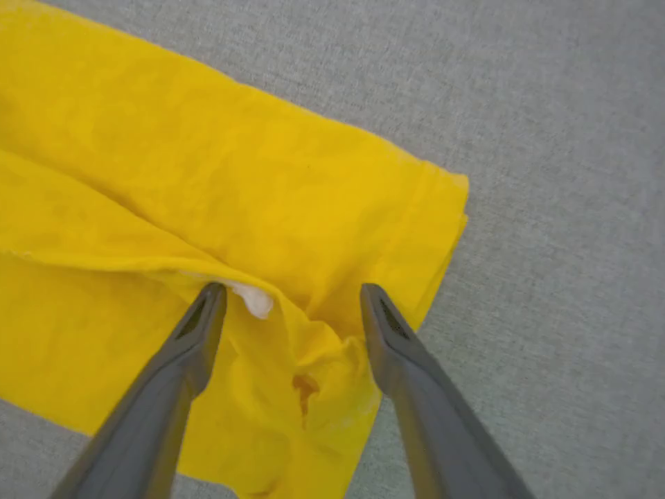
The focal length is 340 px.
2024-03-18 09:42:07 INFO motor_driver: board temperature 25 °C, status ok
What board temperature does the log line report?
The log line reports a board temperature of 25 °C.
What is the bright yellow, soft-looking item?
A folded piece of cloth
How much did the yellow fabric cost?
Can't tell from the photo
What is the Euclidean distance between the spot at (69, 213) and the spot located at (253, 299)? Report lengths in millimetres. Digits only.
68
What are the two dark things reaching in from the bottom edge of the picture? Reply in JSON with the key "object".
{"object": "gripper fingers"}
